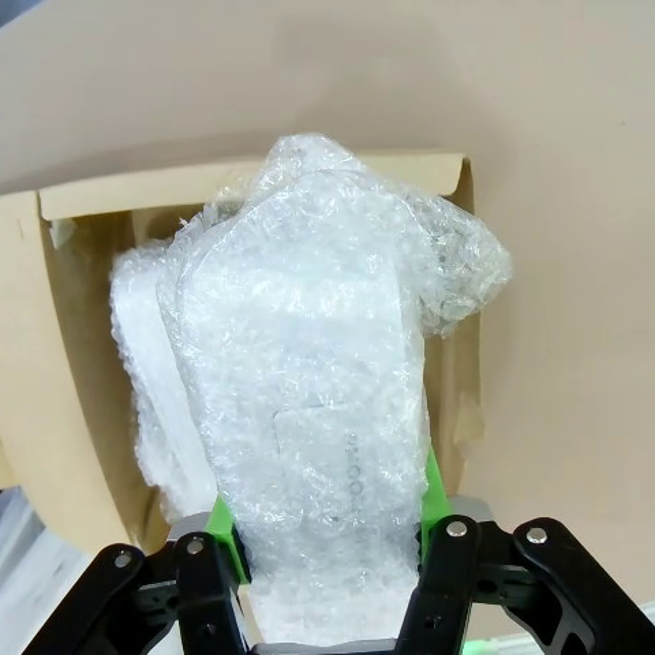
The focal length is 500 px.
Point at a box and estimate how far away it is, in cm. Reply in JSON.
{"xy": [2, 328], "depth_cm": 24.4}
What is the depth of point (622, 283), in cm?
26.0
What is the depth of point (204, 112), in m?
0.254
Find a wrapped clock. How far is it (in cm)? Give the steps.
Position in the image: (309, 369)
Edges: (173, 348), (428, 426)
Size in the image = sqrt((428 - 173)^2 + (426 - 348)^2) = 267 px
Actual size: about 5.9 cm
Distance from the camera = focal length * actual size / size in the image = 500 * 5.9 / 267 = 11.0 cm
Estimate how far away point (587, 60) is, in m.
0.214
